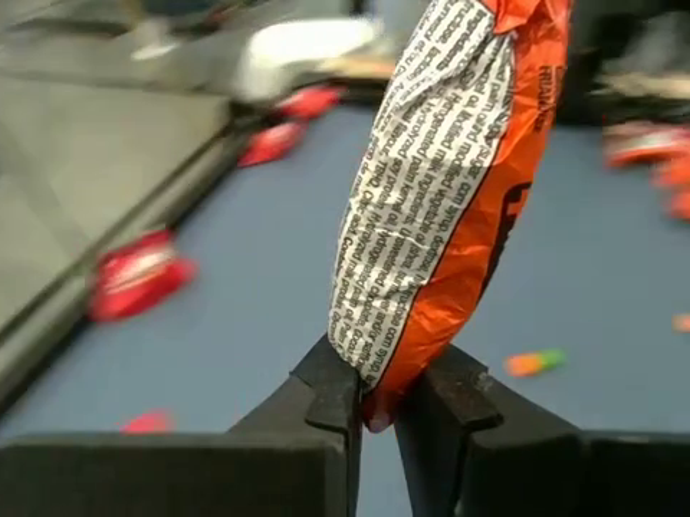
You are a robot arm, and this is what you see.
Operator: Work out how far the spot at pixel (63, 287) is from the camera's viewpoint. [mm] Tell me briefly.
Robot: The depth of the spot at pixel (63, 287) is 1694 mm.
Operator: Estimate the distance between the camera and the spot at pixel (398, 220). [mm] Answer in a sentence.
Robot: The distance from the camera to the spot at pixel (398, 220) comes out to 75 mm.
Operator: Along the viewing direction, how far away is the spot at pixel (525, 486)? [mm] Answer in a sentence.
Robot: From where the picture was taken, the spot at pixel (525, 486) is about 44 mm away.
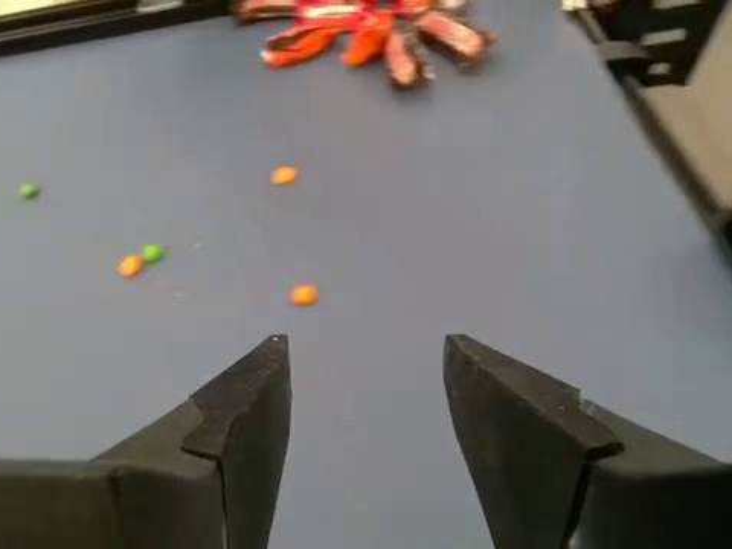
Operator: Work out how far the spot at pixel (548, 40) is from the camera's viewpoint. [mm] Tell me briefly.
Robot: The depth of the spot at pixel (548, 40) is 460 mm.
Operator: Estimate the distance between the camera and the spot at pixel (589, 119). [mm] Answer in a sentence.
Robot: The distance from the camera to the spot at pixel (589, 119) comes out to 392 mm.
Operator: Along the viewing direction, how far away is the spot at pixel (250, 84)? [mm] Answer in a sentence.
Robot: From where the picture was taken, the spot at pixel (250, 84) is about 467 mm away.
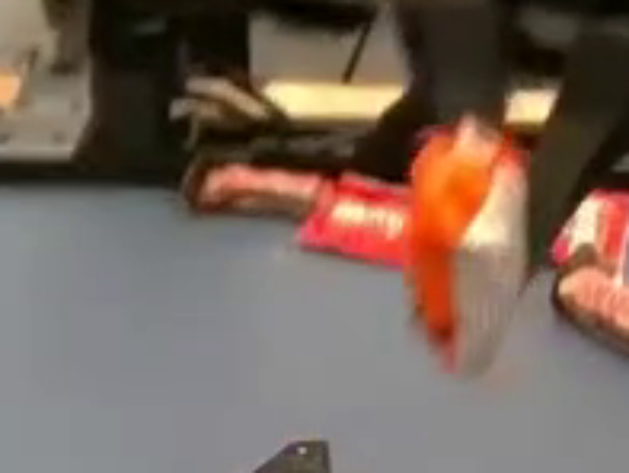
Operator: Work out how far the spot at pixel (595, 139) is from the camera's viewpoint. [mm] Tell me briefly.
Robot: The depth of the spot at pixel (595, 139) is 247 mm.
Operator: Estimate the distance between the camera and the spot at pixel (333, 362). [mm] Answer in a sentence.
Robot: The distance from the camera to the spot at pixel (333, 362) comes out to 458 mm.
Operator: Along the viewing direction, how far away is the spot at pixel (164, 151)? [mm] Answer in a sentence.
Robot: From where the picture was taken, the spot at pixel (164, 151) is about 606 mm away.
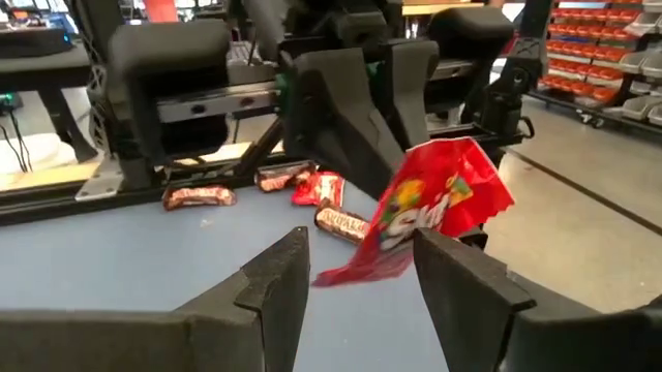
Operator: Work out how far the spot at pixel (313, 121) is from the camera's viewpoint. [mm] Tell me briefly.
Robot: The depth of the spot at pixel (313, 121) is 150 mm.
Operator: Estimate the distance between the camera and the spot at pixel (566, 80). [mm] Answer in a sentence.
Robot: The distance from the camera to the spot at pixel (566, 80) comes out to 3300 mm.
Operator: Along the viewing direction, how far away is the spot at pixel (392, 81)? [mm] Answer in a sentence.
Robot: From where the picture was taken, the spot at pixel (392, 81) is about 143 mm away.
